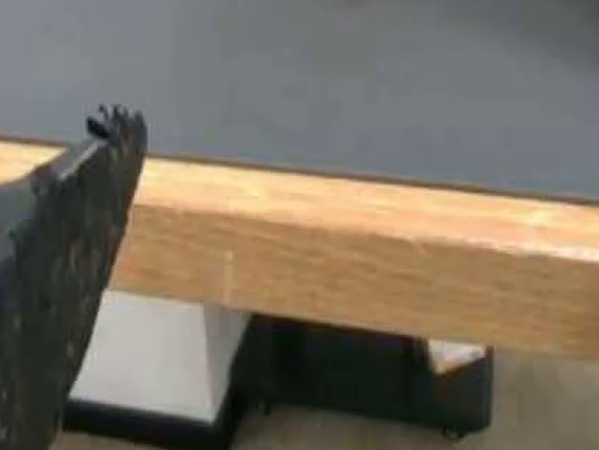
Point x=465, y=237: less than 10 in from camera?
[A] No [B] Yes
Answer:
B
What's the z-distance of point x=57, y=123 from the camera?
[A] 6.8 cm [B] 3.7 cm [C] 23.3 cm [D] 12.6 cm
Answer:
C
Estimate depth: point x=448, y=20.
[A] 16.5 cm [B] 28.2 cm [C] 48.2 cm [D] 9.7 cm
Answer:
B
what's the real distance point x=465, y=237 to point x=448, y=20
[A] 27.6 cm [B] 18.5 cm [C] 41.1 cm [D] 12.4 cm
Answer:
D
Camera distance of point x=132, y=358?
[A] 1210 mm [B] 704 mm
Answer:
A
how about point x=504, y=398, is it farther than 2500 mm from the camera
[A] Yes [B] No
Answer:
B
